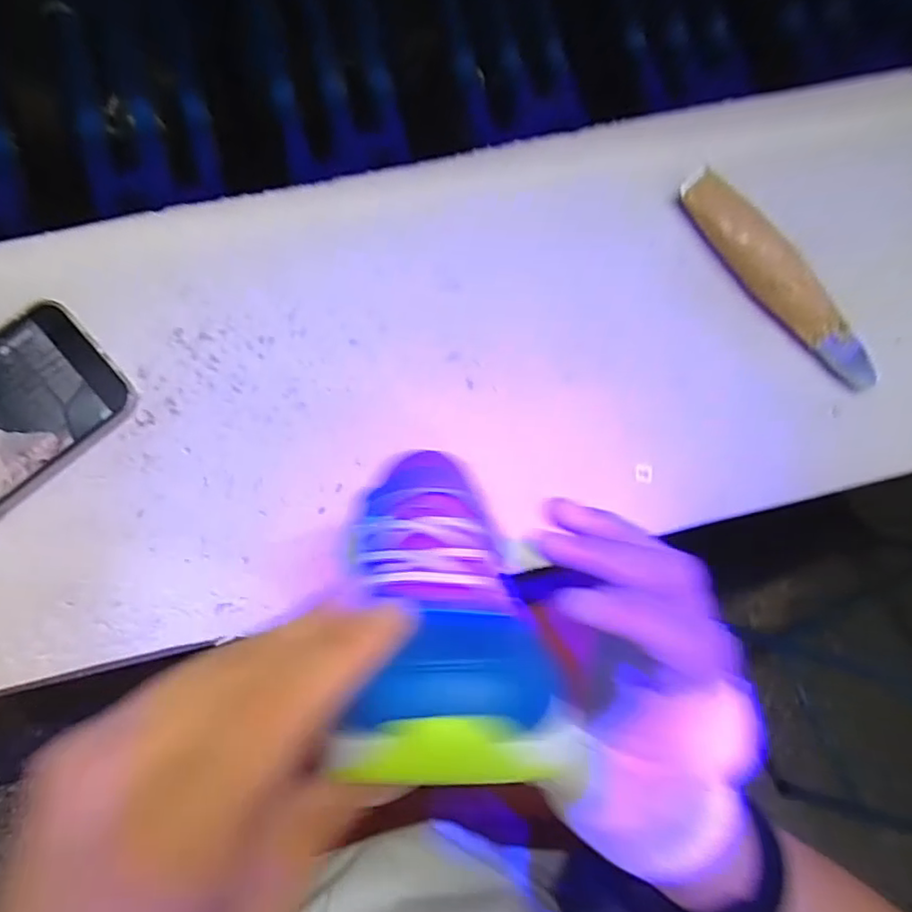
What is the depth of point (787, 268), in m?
0.365
